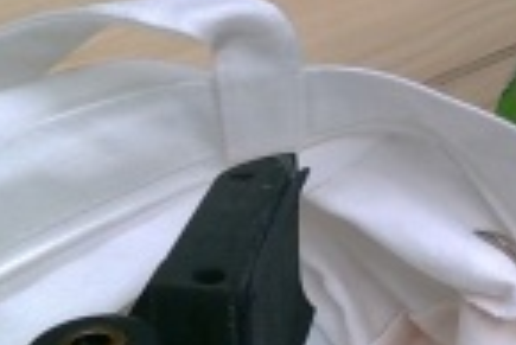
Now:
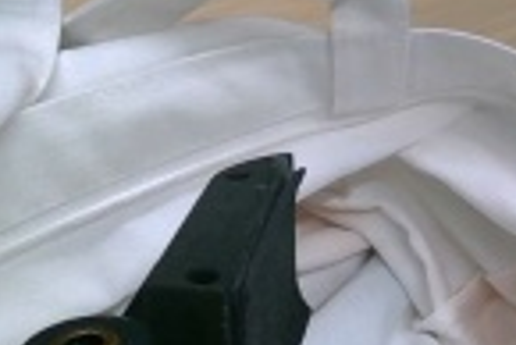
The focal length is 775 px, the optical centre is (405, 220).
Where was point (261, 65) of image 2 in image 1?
[141, 117]
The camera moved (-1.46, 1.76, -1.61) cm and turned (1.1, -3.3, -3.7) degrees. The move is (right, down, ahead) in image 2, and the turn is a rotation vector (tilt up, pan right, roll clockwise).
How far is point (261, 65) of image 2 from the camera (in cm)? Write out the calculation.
Match in image 1: (141, 117)
Lens distortion: small
Without the rotation = (141, 117) rotated by (-1.1, 3.3, 3.7) degrees = (197, 119)
Disparity in x = 197 - 261 = -64 px
Pixels from centre = 197 - 405 = -208 px
Depth = (focal length × move right - pixels from centre × move ahead) / disparity = (775 × (-1.46) - (-208) × (-1.61)) / (-64) = (-1131.5 - 334.88) / (-64) = -1466.38 / (-64) = 22.9 cm
